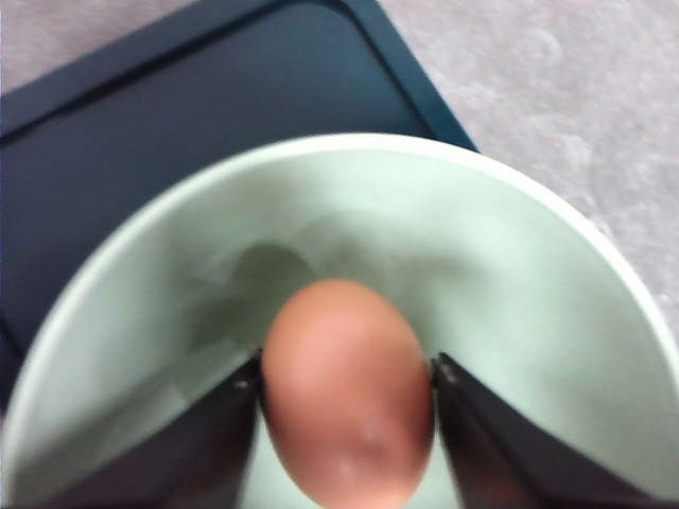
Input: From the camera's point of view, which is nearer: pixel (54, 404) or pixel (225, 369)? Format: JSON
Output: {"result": "pixel (54, 404)"}
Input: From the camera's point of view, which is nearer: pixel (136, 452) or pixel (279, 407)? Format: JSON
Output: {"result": "pixel (136, 452)"}
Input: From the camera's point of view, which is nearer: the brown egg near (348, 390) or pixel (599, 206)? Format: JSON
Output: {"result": "brown egg near (348, 390)"}
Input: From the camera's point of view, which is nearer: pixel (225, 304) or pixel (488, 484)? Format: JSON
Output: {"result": "pixel (488, 484)"}
